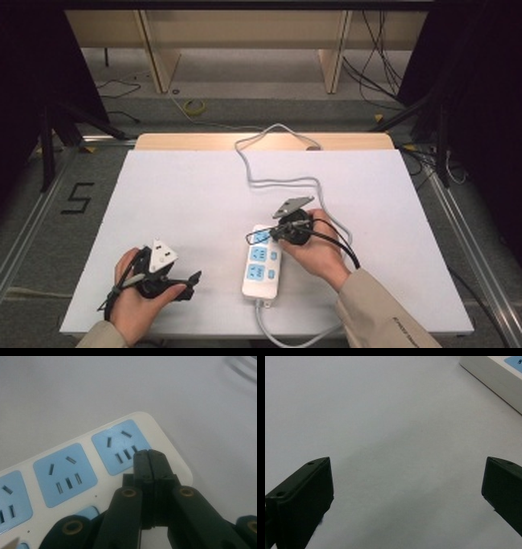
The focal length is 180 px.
**Question:** Check whether the top blue socket located at (120, 446) lies at a greater depth than the spot at (249, 424).
**Answer:** No

**Question:** Say the depth of the spot at (215, 428).
**Answer:** Around 16.3 cm

**Question:** Give me the range from the camera to the spot at (219, 536).
**Answer:** Around 4.9 cm

**Question:** How far off is the spot at (31, 433) from whoever took this picture?
**Answer:** Around 16.2 cm

**Question:** Camera-to-spot at (3, 481) range?
**Answer:** Around 11.2 cm

**Question:** What's the distance to the spot at (210, 533) from the camera position?
**Answer:** Around 5.0 cm

